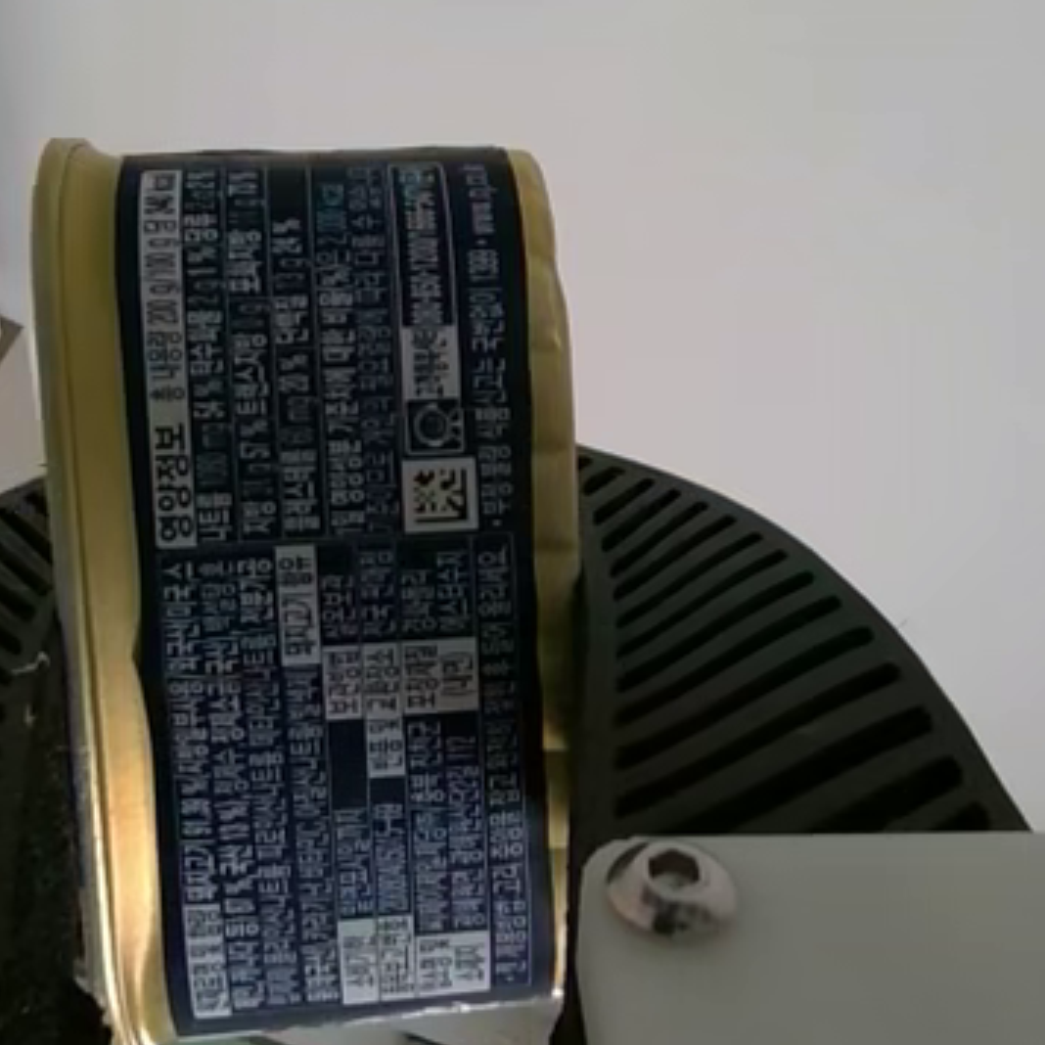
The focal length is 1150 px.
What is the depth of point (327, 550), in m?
0.103
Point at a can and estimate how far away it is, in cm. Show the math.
Location: (336, 588)
Edge pixels: (285, 153), (357, 1019)
Apparent span = sqrt((357 - 285)^2 + (1019 - 153)^2) = 869 px
Actual span: about 8.1 cm
Distance = focal length * actual span / apparent span = 1150 * 8.1 / 869 = 10.7 cm
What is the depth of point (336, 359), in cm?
10.3
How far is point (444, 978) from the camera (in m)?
0.108
